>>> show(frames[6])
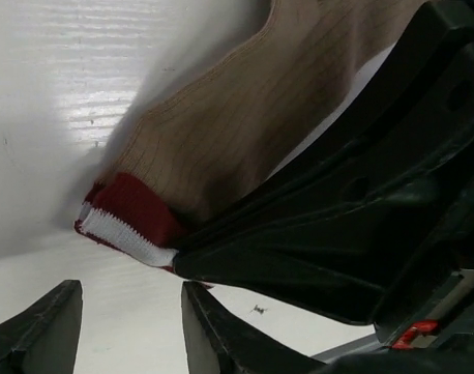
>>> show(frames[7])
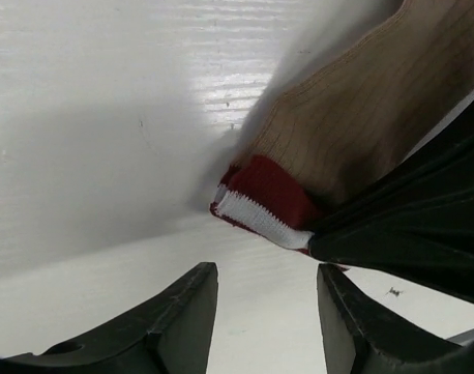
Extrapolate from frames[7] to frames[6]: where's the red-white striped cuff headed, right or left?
Left.
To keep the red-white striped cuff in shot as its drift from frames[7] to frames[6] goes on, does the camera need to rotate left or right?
Left.
